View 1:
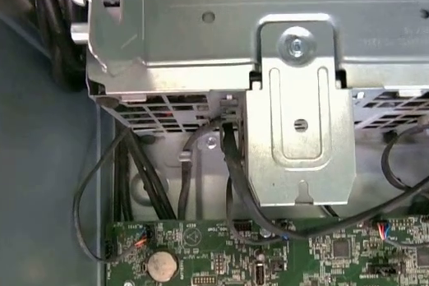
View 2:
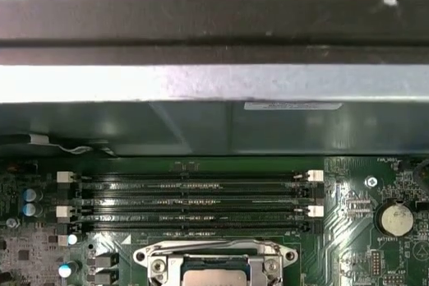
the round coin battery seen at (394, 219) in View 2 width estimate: 0.024 m
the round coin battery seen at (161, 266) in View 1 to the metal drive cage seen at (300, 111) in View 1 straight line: 0.136 m
